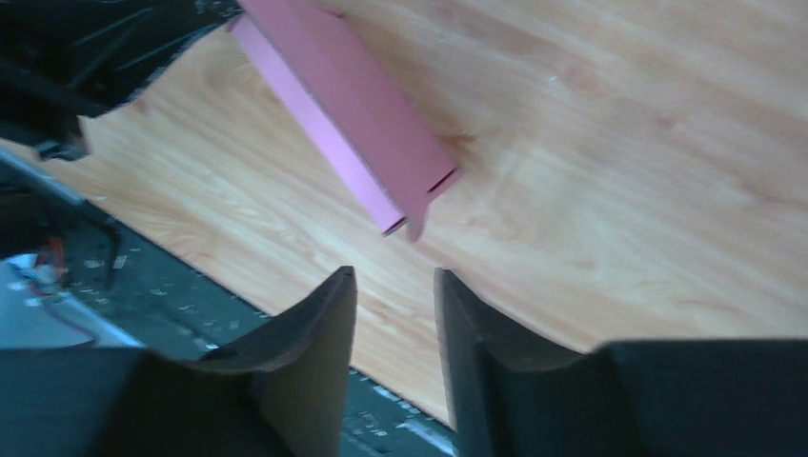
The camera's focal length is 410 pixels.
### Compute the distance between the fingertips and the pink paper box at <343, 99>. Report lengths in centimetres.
about 8.6 cm

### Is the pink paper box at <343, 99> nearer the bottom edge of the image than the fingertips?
no

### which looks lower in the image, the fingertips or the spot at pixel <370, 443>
the spot at pixel <370, 443>

